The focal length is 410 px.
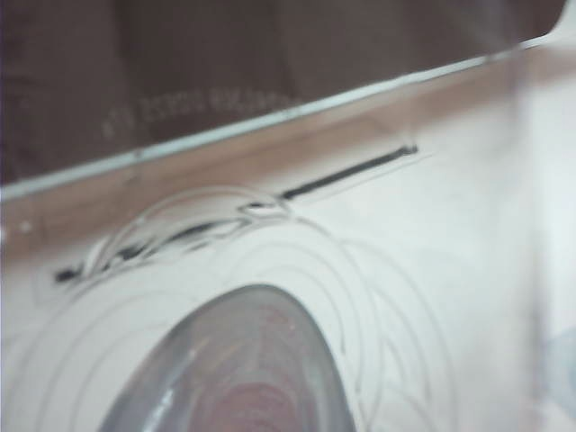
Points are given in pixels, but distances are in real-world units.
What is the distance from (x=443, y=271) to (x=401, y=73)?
335 millimetres

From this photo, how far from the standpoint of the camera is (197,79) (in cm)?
42.1

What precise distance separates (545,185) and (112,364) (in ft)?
1.31

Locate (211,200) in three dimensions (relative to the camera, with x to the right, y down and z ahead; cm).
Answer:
(-8.0, -1.6, 38.9)

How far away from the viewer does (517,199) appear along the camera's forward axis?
1.242 ft

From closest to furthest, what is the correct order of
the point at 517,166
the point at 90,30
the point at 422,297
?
the point at 422,297, the point at 90,30, the point at 517,166

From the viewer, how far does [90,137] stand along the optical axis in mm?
401

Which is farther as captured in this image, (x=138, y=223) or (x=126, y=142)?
(x=126, y=142)

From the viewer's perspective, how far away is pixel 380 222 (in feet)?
1.18

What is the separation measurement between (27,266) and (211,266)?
148 millimetres

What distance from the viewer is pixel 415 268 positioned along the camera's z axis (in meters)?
0.32

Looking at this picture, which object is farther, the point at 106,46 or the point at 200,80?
the point at 200,80

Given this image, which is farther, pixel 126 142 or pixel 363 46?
pixel 363 46

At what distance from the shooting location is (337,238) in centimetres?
34.5

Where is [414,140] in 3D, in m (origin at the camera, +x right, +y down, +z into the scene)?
(0.135, -0.087, 0.464)

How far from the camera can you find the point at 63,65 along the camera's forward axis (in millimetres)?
350

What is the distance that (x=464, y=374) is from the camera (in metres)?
0.25

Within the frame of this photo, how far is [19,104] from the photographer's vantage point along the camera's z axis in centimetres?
35.0

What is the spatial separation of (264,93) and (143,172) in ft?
0.53

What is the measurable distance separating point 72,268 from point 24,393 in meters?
0.10

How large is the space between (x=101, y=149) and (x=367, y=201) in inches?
10.65

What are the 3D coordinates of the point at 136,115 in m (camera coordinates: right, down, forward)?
(-0.159, -0.101, 0.409)

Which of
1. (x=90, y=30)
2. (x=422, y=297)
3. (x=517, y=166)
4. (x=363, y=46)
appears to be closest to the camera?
(x=422, y=297)
